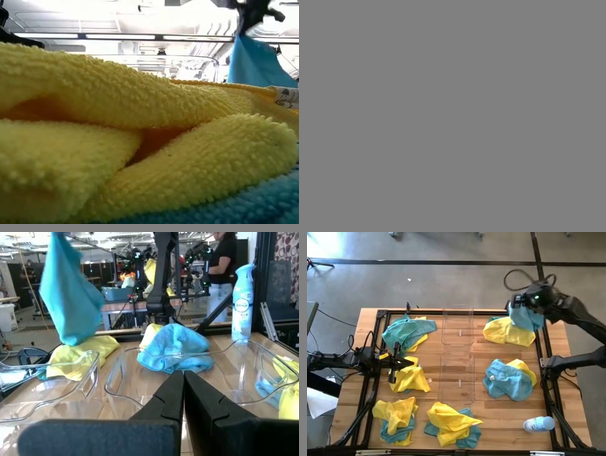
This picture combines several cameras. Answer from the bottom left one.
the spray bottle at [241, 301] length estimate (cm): 23.1
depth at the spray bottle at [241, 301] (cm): 60.6
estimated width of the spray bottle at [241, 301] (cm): 5.8
